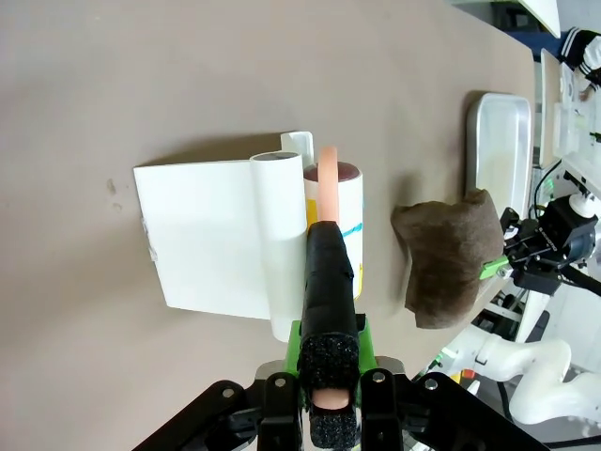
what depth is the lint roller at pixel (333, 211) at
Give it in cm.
19.4
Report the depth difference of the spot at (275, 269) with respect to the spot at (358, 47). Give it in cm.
-10.7
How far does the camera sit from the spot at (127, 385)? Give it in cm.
22.7
